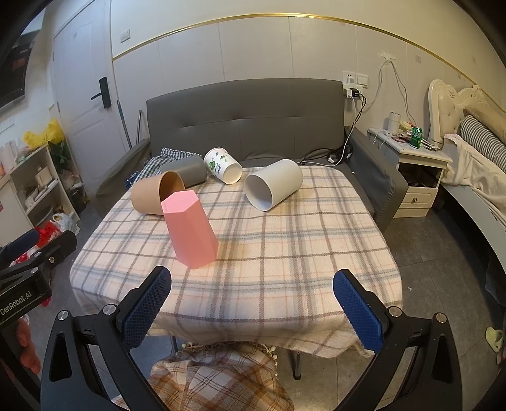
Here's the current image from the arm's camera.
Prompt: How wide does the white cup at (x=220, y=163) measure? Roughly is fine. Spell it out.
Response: six centimetres

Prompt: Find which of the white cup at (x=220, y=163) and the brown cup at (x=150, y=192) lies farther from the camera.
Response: the white cup

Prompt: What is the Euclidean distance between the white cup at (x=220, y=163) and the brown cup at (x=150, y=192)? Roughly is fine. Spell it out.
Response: seventeen centimetres

